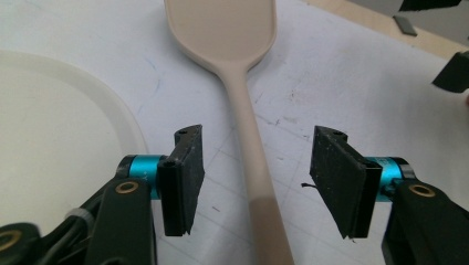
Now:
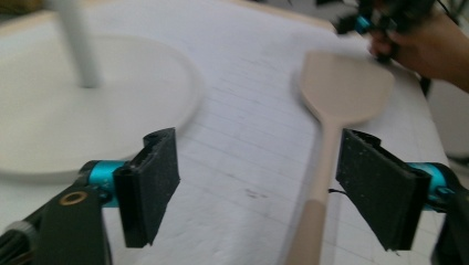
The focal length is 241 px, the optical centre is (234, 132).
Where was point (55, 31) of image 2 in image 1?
out of view
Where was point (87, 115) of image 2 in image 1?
out of view
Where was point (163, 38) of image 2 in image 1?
[110, 49]
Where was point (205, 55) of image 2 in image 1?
[179, 97]
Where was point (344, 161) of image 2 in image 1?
on the gripper
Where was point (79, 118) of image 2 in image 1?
out of view
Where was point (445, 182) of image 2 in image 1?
on the gripper
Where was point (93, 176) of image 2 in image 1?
on the gripper
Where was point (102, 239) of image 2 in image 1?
on the gripper
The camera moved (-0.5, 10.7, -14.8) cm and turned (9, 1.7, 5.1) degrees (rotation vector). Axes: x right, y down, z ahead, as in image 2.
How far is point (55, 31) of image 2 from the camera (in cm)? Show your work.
In image 1: out of view, so can't triangulate
Estimated depth: about 31.1 cm
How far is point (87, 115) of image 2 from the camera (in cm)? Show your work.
In image 1: out of view, so can't triangulate
Estimated depth: about 19.8 cm
